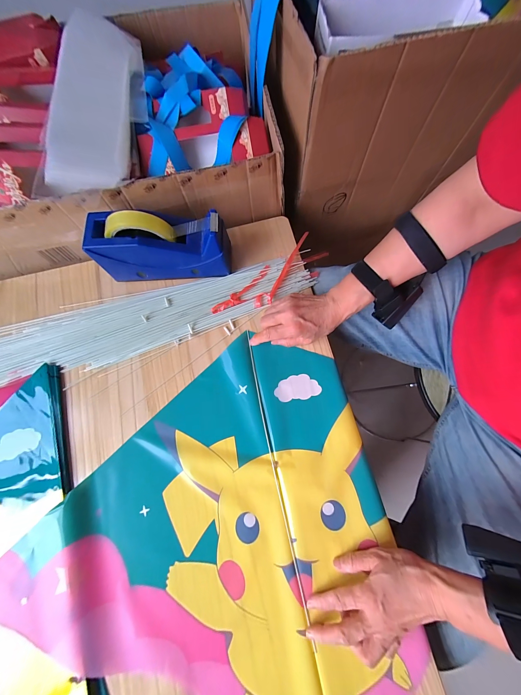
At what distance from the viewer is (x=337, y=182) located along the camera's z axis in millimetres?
462

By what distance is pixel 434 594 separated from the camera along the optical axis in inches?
11.01

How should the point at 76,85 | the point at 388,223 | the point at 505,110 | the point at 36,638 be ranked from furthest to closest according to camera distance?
1. the point at 388,223
2. the point at 76,85
3. the point at 36,638
4. the point at 505,110

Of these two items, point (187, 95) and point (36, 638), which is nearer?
point (36, 638)

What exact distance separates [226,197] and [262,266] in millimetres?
127

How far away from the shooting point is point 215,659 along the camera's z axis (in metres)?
0.332

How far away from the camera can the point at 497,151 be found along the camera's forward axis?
0.723ft

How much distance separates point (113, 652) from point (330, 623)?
10.57 inches

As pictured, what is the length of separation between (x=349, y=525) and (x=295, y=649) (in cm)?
15.7

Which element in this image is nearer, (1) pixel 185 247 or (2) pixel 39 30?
(1) pixel 185 247

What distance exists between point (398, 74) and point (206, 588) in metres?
0.715

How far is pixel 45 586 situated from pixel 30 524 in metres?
0.079

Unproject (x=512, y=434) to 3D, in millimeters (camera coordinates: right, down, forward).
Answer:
(326, 110, 330)

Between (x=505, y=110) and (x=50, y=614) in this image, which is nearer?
(x=505, y=110)

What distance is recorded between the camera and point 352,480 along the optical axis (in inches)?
14.45

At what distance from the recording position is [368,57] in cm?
29.0

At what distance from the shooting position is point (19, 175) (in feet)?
1.232

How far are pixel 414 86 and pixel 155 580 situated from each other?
0.753 metres

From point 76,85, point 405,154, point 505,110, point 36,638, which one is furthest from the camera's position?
point 405,154

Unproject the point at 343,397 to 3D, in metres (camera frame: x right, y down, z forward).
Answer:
(0.129, 0.075, 0.393)

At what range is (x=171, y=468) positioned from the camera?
383mm

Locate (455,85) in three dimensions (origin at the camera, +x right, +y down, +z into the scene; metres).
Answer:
(0.275, -0.371, 0.343)

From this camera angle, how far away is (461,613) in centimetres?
26.2
